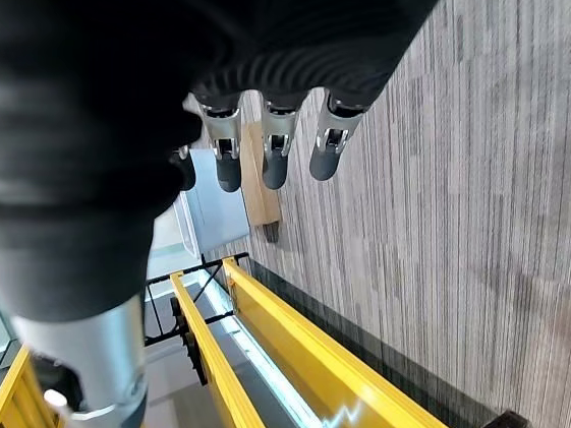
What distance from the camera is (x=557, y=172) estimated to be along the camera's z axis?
530 mm

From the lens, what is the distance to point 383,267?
36.26 inches

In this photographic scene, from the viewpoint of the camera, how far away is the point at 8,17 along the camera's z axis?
38 mm

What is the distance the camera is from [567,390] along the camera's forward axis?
584mm

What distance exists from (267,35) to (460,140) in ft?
2.225

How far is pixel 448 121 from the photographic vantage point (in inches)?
25.81

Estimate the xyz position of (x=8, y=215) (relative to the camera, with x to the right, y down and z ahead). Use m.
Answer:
(-0.042, 0.000, 0.046)

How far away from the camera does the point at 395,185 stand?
80.9cm

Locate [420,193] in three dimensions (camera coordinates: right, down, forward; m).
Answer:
(0.303, -0.044, 0.756)

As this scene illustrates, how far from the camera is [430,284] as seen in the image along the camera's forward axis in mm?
796

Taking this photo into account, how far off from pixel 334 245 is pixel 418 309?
342 mm

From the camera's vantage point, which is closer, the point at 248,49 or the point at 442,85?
the point at 248,49

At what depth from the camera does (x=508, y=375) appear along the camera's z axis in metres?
0.679

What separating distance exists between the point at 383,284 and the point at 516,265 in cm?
36.5

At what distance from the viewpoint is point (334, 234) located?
108.8 centimetres

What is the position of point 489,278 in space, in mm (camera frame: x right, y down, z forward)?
(405, 130, 670)

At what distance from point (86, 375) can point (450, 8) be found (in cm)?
71.8

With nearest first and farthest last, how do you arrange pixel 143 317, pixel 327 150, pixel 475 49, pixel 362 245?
pixel 143 317 < pixel 327 150 < pixel 475 49 < pixel 362 245

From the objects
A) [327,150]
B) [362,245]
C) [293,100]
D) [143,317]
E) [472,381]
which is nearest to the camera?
[143,317]

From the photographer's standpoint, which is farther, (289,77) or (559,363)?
(559,363)

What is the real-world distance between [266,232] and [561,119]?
1243mm

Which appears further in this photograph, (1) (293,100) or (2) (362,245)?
(2) (362,245)

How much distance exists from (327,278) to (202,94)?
1150mm
